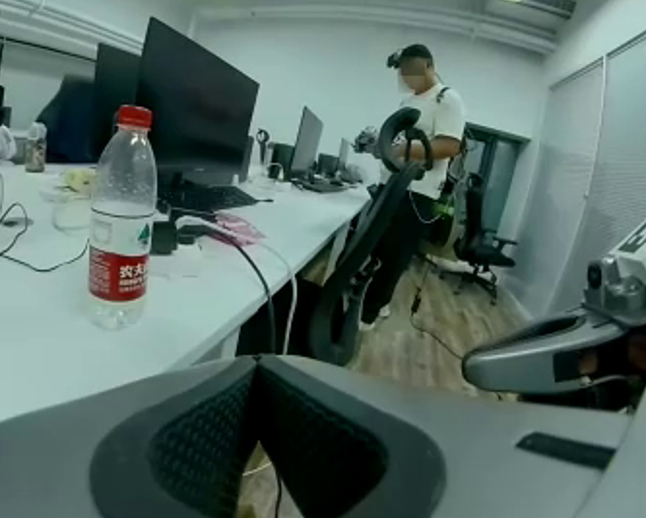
- How far is point column 270, row 280 to point column 381, row 202 in meters? Round it. Tell me briefly.
- Roughly 0.3 meters.
- Which is closest to the camera between point column 381, row 202 and point column 468, row 332? Answer in a sentence.
- Point column 381, row 202 is the nearer one.
- How far off is point column 276, row 179 from whoever took this picture in meters? Round it. Tell me briefly.
- Around 1.6 meters.
- I'm checking: point column 270, row 280 further than 1.2 meters from the camera? Yes or no?
- no
- How far away from the viewer does point column 16, row 66 sit in meters? Round it. Answer in a sentence.
- I'd estimate 1.6 meters.
